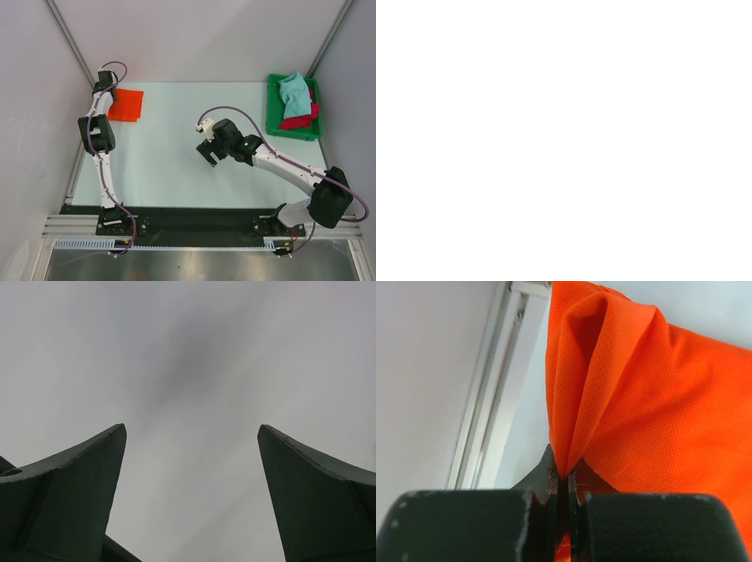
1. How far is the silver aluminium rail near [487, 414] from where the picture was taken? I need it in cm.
24.5 cm
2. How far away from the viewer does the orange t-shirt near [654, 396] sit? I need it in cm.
14.8 cm
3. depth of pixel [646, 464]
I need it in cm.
14.8 cm
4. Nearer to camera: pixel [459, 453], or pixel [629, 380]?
pixel [629, 380]
